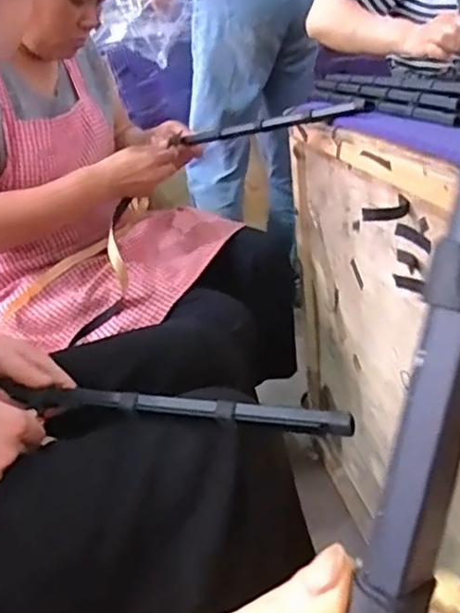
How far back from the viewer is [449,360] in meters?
0.141

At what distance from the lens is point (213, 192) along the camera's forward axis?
5.480 feet

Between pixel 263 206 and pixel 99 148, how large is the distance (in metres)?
0.795

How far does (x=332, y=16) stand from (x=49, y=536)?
1.066 m

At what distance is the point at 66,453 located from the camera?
0.516 m

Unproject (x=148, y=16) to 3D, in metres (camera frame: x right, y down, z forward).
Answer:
(-0.216, -0.768, 1.647)

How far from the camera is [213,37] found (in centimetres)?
152.6

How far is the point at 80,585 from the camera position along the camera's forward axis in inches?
17.54

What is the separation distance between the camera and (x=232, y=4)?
1.529 meters

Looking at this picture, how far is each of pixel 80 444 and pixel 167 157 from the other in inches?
23.14

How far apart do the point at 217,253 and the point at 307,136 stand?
0.234 m

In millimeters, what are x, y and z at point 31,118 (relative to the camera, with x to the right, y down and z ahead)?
(-304, -288, 962)

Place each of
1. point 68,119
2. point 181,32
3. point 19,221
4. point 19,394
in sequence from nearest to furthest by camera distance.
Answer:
point 19,394 < point 19,221 < point 68,119 < point 181,32

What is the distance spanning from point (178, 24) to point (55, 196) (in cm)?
92.9

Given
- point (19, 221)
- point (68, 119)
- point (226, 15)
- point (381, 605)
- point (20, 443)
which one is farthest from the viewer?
point (226, 15)

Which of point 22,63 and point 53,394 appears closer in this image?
point 53,394

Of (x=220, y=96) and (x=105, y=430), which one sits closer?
(x=105, y=430)

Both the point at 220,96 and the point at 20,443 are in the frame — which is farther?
the point at 220,96

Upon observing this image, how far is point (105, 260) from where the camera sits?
1.005 m

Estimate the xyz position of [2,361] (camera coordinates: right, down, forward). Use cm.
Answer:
(-19.9, 4.8, 56.4)

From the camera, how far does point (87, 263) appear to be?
1.010 m

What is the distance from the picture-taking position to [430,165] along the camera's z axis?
0.569 meters

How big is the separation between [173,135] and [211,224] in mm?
168
